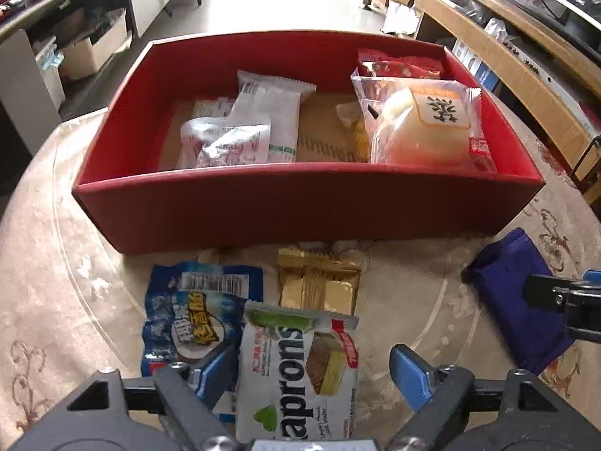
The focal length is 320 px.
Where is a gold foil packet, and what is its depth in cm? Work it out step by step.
Pixel: (313, 280)
Endpoints: (278, 276), (358, 288)
Apparent size = sqrt((358 - 278)^2 + (288 - 276)^2) = 81 px
Actual size: about 4.7 cm
Depth = focal length * actual size / apparent size = 320 * 4.7 / 81 = 18.6 cm
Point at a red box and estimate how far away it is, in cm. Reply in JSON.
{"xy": [142, 208], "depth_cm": 15.1}
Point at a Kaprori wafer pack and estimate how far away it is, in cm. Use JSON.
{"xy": [299, 357], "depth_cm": 13.8}
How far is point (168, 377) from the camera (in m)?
0.088
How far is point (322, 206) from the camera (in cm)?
17.1
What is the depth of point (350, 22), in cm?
108.6
